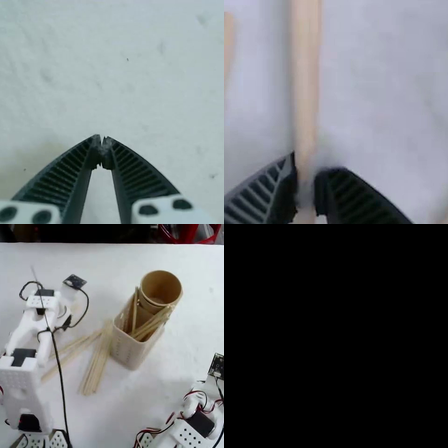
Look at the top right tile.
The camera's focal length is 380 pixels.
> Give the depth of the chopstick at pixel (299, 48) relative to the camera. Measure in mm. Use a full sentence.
The z-distance from the camera to the chopstick at pixel (299, 48) is 127 millimetres.
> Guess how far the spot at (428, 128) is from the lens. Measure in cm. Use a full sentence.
The spot at (428, 128) sits 13.9 centimetres from the camera.
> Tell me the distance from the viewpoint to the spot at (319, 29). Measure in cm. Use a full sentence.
From where the picture was taken, the spot at (319, 29) is about 12.6 centimetres away.
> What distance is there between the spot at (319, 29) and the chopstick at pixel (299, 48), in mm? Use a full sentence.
The actual distance between the spot at (319, 29) and the chopstick at pixel (299, 48) is close to 10 millimetres.
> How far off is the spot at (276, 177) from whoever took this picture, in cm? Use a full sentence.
The range from the camera to the spot at (276, 177) is 12.1 centimetres.
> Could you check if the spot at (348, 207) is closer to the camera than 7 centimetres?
No
